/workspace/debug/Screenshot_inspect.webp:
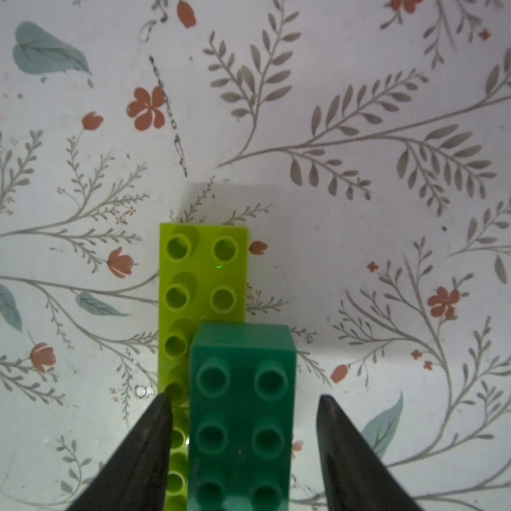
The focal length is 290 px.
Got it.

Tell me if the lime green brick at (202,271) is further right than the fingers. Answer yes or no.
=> no
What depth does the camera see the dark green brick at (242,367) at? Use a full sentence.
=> The distance from the camera to the dark green brick at (242,367) is 82mm.
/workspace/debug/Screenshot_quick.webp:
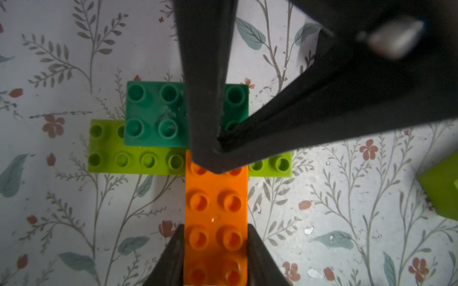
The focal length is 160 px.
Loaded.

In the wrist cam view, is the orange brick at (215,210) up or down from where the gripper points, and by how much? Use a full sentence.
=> On the wrist cam picture, the orange brick at (215,210) is away from where the fingers aim, vertically, by 25mm up.
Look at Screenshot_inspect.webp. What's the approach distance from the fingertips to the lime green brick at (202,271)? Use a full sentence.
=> In the gripper's forward direction, the gap from the tips to the lime green brick at (202,271) measures 24mm.
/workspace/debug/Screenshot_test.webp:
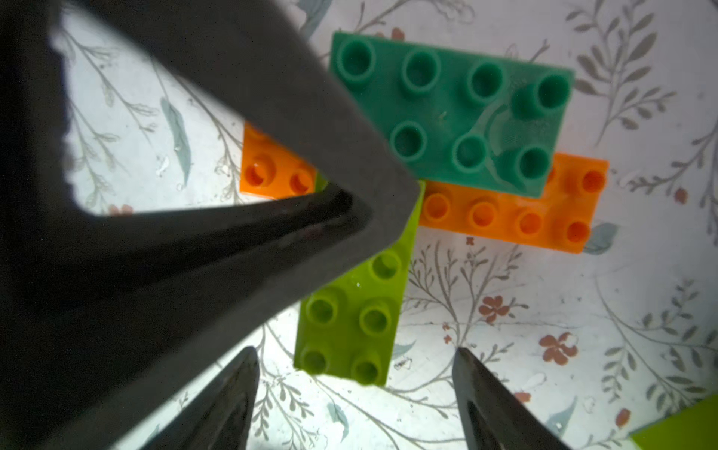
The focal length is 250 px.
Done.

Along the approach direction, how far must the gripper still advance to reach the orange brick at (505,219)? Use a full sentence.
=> The approach-axis offset between the TCP and the orange brick at (505,219) is 19mm.
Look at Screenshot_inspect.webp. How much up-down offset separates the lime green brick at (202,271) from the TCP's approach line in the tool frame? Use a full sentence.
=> The up/down move of the end effector in its own frame that lines it up with the lime green brick at (202,271) is 37mm up.
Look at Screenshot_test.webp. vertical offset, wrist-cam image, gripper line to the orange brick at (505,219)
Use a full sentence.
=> Seen from the wrist camera, the orange brick at (505,219) sits off the gripper axis vertically, at 48mm up.
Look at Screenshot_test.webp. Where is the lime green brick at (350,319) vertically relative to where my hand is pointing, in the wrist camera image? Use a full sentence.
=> In end-effector coordinates, the vertical delta from the gripper's pointing axis to the lime green brick at (350,319) is 27mm up.
